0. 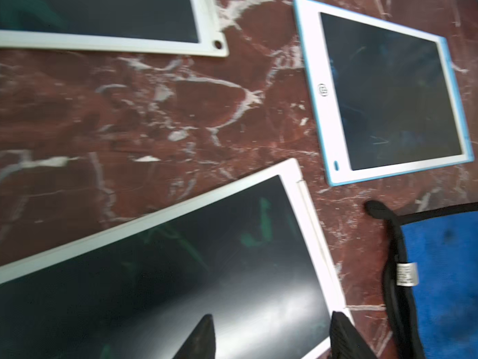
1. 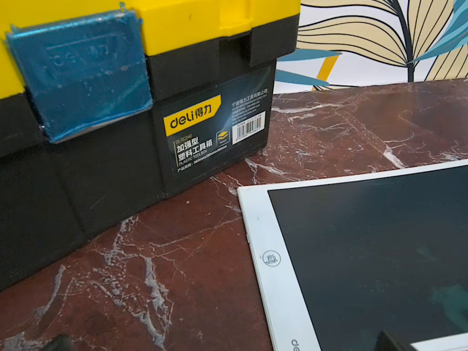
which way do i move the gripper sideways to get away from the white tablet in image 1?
left

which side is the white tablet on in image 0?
right

